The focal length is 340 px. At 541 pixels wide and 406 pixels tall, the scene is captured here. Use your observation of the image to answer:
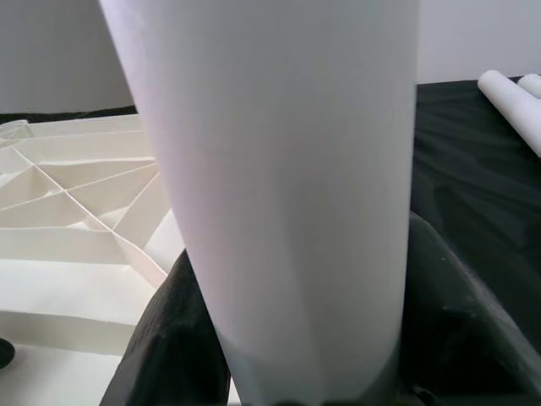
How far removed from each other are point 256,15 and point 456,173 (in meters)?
0.316

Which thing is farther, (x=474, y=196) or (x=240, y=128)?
(x=474, y=196)

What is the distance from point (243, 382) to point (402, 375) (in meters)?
0.030

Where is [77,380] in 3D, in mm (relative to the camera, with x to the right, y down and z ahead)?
(-108, 101, 191)

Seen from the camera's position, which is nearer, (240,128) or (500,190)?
(240,128)

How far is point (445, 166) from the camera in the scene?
0.321 metres

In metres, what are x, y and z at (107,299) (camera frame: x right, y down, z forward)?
(-0.112, 0.069, 0.234)

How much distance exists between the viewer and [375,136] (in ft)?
0.171

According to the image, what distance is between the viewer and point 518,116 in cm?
35.1

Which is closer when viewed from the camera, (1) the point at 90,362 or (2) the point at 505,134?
(1) the point at 90,362

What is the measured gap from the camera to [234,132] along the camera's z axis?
49 mm

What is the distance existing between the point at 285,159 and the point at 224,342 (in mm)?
35

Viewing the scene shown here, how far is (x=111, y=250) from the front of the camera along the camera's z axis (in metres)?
0.266

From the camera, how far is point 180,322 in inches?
2.28

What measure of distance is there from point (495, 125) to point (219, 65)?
16.87 inches

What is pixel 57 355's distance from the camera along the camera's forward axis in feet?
0.684

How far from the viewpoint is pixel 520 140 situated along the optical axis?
34.7cm

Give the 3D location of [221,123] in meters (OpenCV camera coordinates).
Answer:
(-0.007, -0.011, 0.049)

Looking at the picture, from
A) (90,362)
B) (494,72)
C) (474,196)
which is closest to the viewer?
(90,362)

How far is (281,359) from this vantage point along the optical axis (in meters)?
0.057

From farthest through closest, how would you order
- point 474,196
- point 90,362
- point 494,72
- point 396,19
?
point 494,72, point 474,196, point 90,362, point 396,19

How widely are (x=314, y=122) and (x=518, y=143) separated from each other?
1.257ft

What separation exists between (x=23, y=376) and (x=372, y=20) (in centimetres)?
24.9
